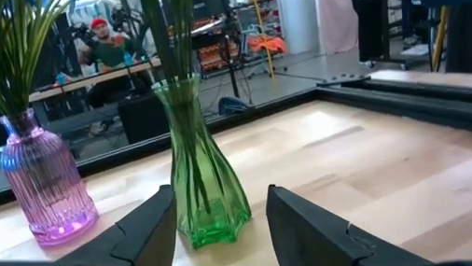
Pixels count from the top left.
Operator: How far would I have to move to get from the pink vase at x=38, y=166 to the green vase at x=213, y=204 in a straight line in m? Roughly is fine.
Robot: It comes to 0.16 meters.
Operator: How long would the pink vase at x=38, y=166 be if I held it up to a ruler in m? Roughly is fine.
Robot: Around 0.13 meters, longest side.
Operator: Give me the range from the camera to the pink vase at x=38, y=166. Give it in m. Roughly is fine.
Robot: The pink vase at x=38, y=166 sits about 0.27 meters away.
